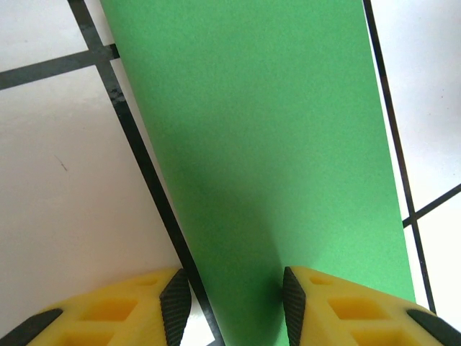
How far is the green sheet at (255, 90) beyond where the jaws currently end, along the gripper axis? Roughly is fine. Approximately 1in.
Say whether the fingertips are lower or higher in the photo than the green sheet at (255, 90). Lower.
